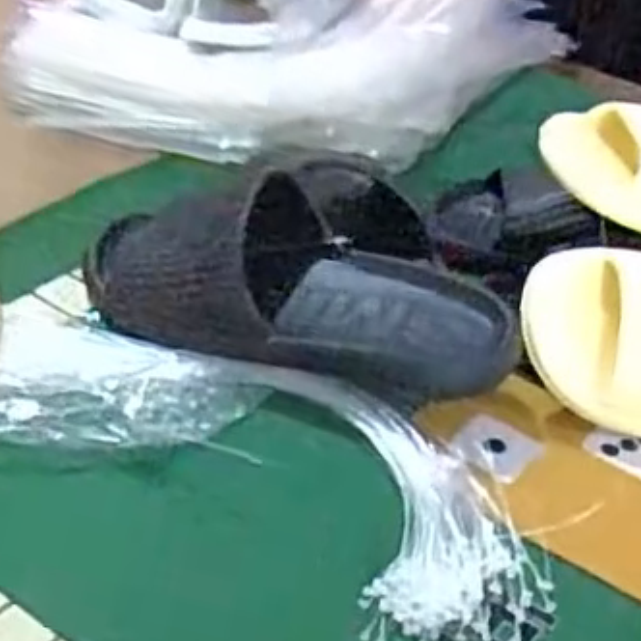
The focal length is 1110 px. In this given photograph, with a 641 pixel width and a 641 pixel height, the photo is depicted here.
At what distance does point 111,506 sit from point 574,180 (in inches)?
12.84

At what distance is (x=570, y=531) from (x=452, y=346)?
127 mm

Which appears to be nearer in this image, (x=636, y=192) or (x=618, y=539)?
(x=618, y=539)

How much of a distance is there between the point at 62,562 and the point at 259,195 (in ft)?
0.806

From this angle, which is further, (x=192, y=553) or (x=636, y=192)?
(x=636, y=192)

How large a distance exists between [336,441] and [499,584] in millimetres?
120

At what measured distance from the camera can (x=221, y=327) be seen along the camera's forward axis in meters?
0.644

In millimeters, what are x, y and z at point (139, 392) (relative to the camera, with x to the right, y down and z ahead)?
(-96, 39, 590)

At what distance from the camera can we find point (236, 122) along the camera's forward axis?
842 mm

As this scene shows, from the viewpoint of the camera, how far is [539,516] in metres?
0.566

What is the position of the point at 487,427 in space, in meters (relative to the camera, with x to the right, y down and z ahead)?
(0.095, 0.062, 0.627)

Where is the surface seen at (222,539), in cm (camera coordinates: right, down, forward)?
(-4.8, 10.7, 53.3)

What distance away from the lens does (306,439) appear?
59.4 cm

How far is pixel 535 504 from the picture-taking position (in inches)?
22.56

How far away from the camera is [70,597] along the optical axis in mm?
502

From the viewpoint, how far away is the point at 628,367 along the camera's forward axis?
0.618 metres

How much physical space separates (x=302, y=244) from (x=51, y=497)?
0.719 ft

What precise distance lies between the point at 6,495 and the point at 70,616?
0.082 meters

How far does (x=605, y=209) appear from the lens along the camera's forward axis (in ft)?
2.153

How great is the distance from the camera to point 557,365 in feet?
2.046
